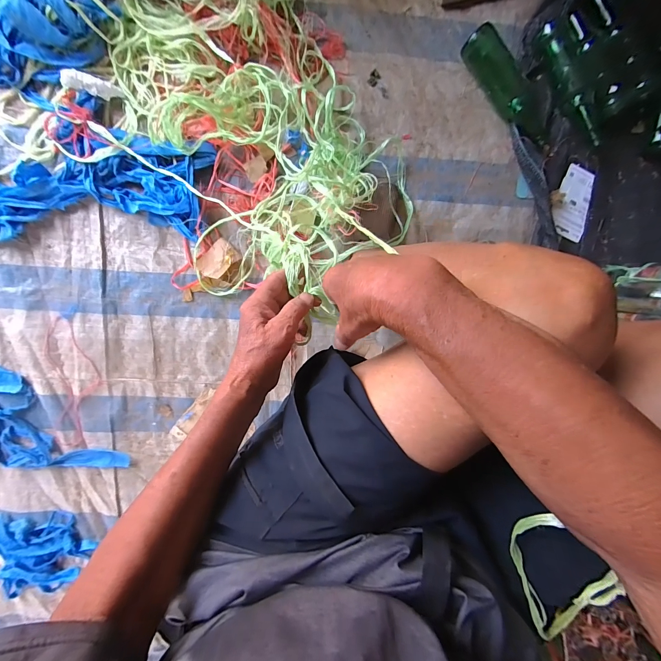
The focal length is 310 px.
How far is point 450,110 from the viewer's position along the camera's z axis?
727 millimetres

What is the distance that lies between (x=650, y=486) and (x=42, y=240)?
1005 millimetres

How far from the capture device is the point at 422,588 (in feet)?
0.87

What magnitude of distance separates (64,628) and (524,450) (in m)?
0.34

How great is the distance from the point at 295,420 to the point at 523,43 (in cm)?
101.6

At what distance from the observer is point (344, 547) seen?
27.5 cm

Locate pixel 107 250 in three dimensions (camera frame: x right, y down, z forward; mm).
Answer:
(-503, -179, 697)

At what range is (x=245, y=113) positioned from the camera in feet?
2.20

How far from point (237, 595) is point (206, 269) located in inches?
23.22

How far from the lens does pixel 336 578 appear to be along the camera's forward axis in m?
0.27

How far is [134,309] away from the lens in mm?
709

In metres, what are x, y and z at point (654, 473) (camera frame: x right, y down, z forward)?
(0.165, 0.073, 0.157)

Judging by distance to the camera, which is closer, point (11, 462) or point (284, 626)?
point (284, 626)

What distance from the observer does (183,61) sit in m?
0.66

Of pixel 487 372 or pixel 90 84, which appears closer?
pixel 487 372

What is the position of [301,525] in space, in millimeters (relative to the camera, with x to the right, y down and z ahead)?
(-27, 176, 279)

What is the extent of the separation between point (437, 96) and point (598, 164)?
1.470 ft

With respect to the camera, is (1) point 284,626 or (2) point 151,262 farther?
(2) point 151,262

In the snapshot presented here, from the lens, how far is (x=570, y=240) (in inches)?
30.90

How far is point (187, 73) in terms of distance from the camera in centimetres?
65.3

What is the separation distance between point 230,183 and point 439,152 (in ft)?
1.62

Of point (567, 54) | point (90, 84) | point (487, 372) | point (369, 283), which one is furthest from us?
point (567, 54)

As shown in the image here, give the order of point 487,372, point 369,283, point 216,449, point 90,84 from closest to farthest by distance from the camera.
point 487,372
point 369,283
point 216,449
point 90,84
